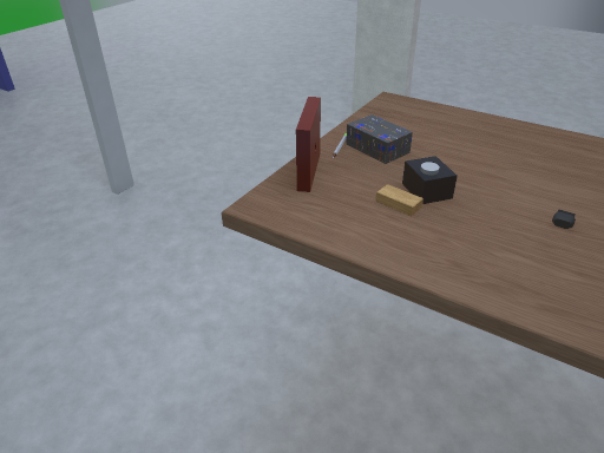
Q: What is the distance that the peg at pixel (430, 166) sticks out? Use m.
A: 0.007 m
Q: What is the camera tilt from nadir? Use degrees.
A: 54 degrees
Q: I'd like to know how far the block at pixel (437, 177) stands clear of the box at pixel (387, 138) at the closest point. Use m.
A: 0.067 m
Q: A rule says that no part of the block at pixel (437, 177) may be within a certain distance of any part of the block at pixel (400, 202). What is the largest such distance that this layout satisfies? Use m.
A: 0.007 m
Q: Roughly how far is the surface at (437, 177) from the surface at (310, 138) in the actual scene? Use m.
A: 0.200 m
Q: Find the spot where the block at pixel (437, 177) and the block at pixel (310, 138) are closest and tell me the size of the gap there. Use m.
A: 0.146 m
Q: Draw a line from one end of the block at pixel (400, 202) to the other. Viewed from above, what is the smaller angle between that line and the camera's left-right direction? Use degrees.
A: 41 degrees
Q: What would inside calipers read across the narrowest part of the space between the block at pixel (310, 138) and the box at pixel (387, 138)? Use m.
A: 0.063 m
